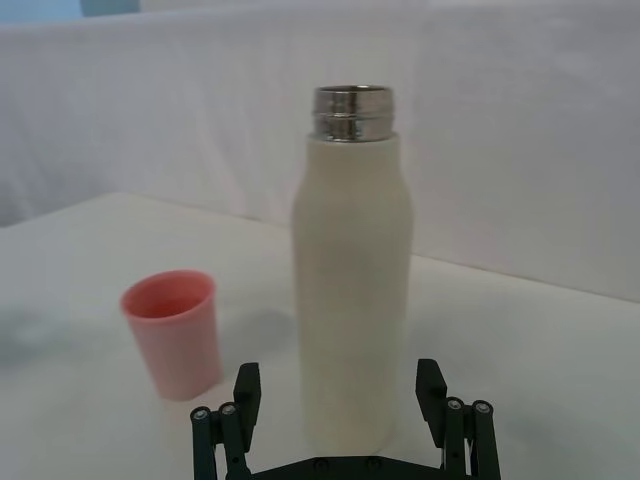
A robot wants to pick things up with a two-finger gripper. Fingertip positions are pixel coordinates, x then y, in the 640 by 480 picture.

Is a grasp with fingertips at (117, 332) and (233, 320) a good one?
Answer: Yes

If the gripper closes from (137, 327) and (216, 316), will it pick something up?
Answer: No

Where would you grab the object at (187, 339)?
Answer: [[113, 341], [233, 308]]

